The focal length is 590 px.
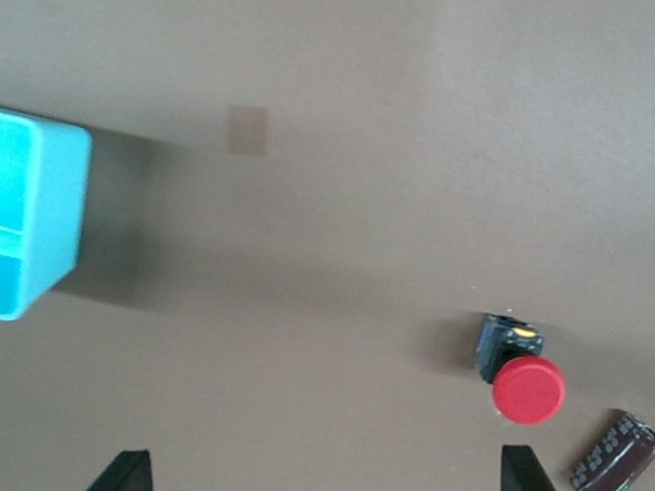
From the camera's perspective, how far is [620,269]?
0.362 meters

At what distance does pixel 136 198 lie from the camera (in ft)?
1.234

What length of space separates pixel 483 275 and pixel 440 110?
106 millimetres

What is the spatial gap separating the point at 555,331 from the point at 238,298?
0.206 meters

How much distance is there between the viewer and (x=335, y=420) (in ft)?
1.310

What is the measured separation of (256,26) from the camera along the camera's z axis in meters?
0.347

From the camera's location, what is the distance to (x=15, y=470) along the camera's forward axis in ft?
1.394

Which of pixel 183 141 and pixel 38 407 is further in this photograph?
pixel 38 407

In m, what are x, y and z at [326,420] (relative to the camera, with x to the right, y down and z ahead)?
(0.000, 0.117, 0.400)

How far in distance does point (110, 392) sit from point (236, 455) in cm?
9.5

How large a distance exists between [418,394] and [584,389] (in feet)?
0.362

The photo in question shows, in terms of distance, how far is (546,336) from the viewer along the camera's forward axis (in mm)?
375

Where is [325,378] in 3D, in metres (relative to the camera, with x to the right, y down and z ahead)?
(-0.001, 0.088, 0.393)

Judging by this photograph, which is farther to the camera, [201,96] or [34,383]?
[34,383]

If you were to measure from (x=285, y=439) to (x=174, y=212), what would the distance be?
0.169 metres

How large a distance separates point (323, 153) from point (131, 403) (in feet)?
0.698

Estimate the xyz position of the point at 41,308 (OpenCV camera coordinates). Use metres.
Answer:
(-0.186, 0.041, 0.397)

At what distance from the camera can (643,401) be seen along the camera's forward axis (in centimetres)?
38.0

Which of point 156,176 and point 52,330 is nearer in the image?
point 156,176

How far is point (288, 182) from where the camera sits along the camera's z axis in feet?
1.202

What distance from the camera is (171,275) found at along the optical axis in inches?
15.18
